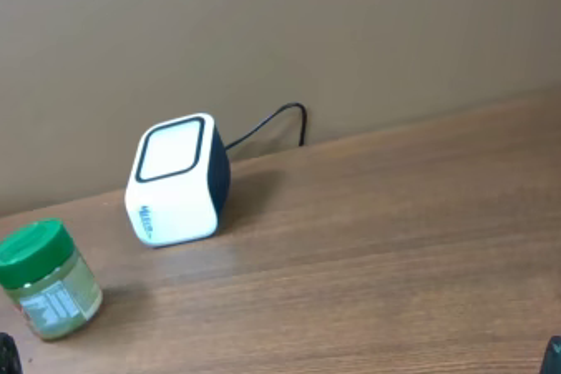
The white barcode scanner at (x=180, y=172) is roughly 0.11 meters across.
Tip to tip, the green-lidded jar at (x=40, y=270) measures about 0.10 meters.
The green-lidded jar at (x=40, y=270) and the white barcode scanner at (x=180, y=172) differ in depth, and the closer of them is the green-lidded jar.
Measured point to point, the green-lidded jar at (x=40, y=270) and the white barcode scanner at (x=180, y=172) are 0.15 meters apart.
